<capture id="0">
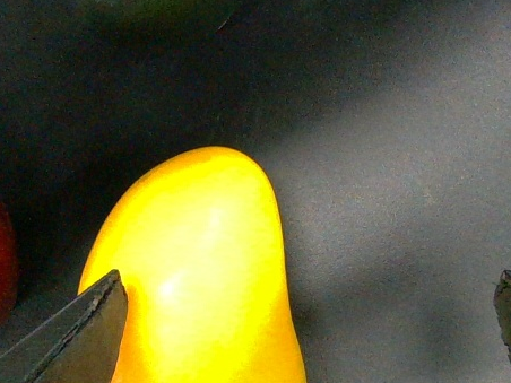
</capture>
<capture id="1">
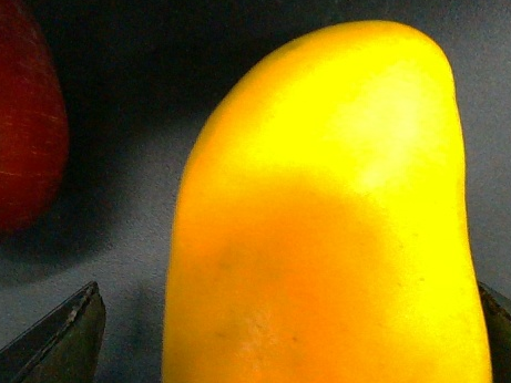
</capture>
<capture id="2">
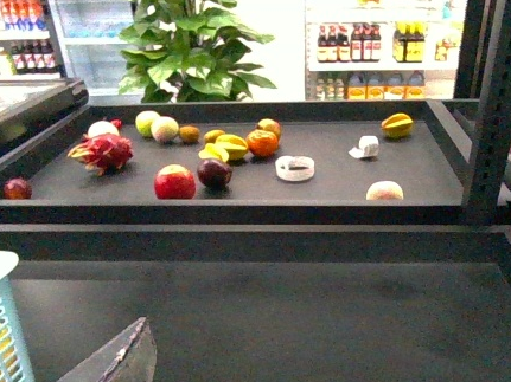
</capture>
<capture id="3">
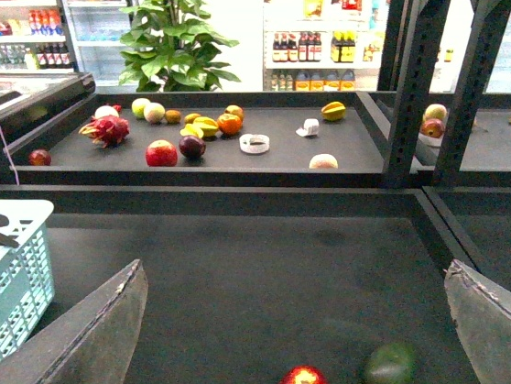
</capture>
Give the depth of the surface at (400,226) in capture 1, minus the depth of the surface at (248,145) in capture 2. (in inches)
-49.6 in
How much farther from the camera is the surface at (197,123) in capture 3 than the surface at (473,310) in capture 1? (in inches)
47.5 in
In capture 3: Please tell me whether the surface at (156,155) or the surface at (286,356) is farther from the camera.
The surface at (156,155)
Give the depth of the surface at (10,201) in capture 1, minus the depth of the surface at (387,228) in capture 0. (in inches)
-2.7 in
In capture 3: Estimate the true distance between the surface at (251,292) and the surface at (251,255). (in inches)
4.1 in
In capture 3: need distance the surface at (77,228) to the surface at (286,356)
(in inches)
22.7 in
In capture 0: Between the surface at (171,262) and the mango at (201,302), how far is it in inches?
0.5 in
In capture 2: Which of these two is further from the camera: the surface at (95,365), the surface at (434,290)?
The surface at (434,290)
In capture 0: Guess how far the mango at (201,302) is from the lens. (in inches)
4.1 in
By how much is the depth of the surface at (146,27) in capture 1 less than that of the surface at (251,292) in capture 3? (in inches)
22.0 in
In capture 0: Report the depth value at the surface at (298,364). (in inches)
4.5 in
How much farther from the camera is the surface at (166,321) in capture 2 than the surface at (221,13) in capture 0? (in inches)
24.4 in
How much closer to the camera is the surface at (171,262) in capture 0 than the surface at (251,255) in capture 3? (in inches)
26.2 in
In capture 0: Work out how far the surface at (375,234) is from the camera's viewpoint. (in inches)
5.9 in
